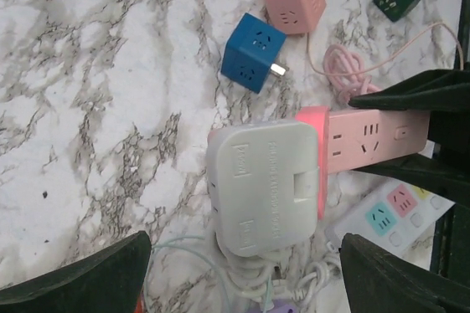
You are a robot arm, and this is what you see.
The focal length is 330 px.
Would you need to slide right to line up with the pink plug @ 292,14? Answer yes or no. yes
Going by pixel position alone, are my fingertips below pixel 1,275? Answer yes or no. no
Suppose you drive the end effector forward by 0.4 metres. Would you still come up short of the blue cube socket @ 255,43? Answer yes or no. no
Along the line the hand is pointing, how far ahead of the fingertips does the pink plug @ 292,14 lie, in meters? about 0.39 metres
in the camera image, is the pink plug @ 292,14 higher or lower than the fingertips higher
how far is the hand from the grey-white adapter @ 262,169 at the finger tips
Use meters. about 0.04 metres
